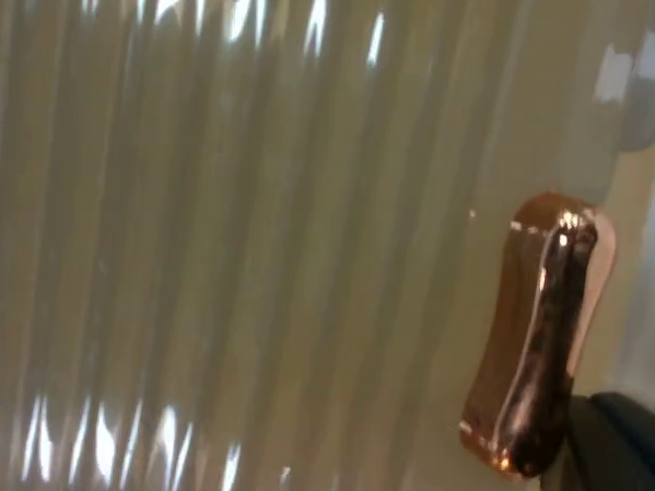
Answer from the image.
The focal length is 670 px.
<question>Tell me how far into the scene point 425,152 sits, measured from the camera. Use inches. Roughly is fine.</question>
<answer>11 in</answer>
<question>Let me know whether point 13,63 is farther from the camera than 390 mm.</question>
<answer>Nope</answer>
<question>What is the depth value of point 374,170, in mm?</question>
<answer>296 mm</answer>
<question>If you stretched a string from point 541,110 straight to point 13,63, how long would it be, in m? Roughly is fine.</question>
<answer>0.22 m</answer>
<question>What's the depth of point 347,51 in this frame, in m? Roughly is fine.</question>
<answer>0.30 m</answer>
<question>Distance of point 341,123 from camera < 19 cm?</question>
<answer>Nope</answer>
